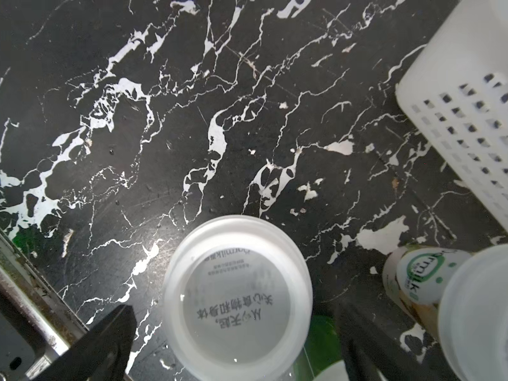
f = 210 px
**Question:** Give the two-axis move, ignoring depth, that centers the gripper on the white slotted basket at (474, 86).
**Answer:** 0.120 meters right / 0.085 meters up

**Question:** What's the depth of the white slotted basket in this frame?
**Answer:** around 0.108 meters

